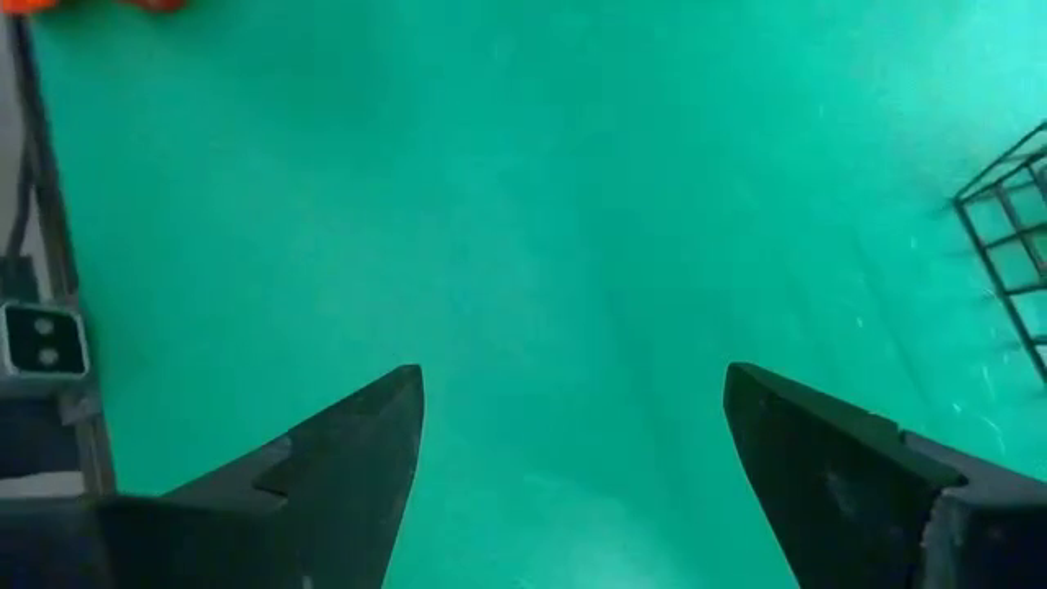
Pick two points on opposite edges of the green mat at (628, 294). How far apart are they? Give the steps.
Actual size: about 56.6 cm
Edges: (85, 294), (992, 294)
Size in the image = 992 - 85 = 907 px
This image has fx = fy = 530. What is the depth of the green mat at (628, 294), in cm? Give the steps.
Depth = focal length * actual size / size in the image = 530 * 56.6 / 907 = 33.1 cm
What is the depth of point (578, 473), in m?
0.303
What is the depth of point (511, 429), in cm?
31.0
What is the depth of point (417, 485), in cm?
30.7
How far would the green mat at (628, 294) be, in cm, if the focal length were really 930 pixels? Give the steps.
Depth = focal length * actual size / size in the image = 930 * 56.6 / 907 = 58.0 cm
